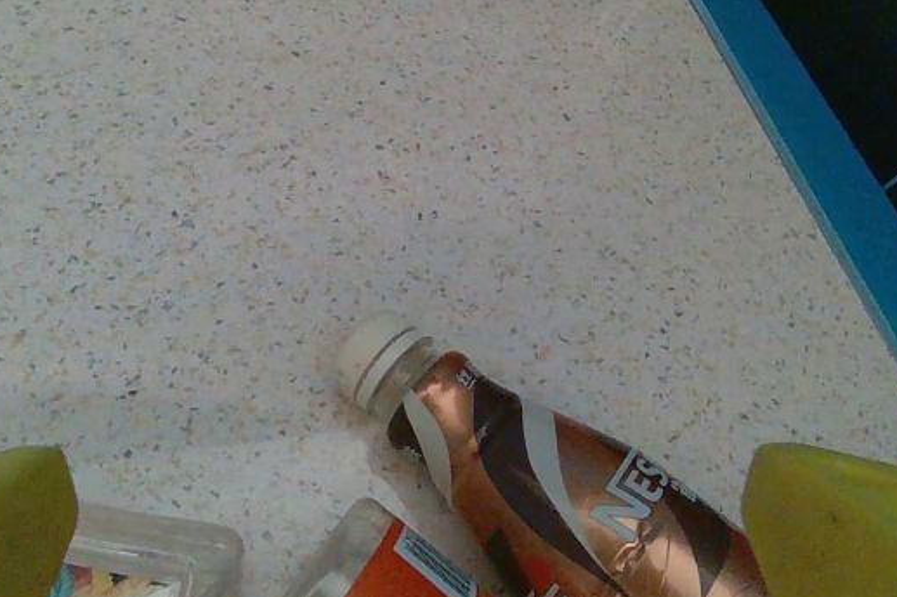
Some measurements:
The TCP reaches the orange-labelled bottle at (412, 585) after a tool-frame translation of 0.2 cm to the right, 7.5 cm down and 3.8 cm forward.
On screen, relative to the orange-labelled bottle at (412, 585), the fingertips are higher.
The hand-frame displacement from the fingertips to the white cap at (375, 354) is 0.9 cm to the left, 6.0 cm down and 10.8 cm forward.
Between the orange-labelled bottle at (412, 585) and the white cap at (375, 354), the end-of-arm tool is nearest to the orange-labelled bottle.
